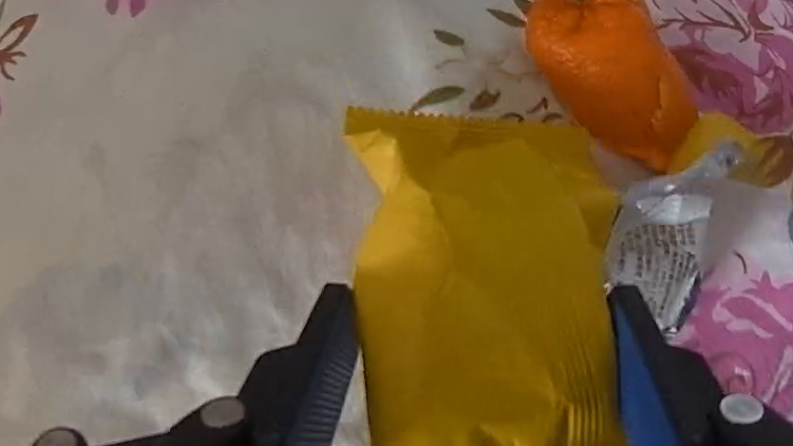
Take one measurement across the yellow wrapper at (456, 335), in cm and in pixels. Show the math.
Physical size ≈ 4.9 cm
Endpoints: (362, 345), (608, 321)
Size in pixels = √((608 − 362)² + (345 − 321)²) = 247 px
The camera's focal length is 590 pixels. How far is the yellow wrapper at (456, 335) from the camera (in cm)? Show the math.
Depth = focal length × physical size / size in pixels = 590 × 4.9 / 247 = 11.7 cm
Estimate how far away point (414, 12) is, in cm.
19.4
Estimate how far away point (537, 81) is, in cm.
19.4
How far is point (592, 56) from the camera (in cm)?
17.3
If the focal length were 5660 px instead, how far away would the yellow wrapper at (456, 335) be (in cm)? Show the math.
Depth = focal length × physical size / size in pixels = 5660 × 4.9 / 247 = 112.3 cm
